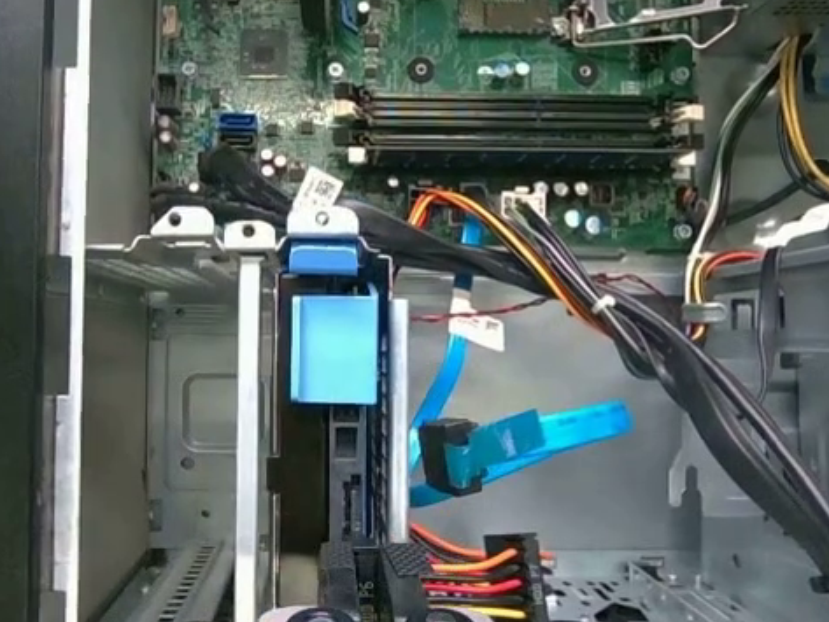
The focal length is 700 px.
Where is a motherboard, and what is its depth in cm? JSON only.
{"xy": [365, 32], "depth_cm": 31.6}
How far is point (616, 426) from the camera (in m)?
0.190
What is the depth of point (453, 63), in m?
0.315
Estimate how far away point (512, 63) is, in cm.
31.5
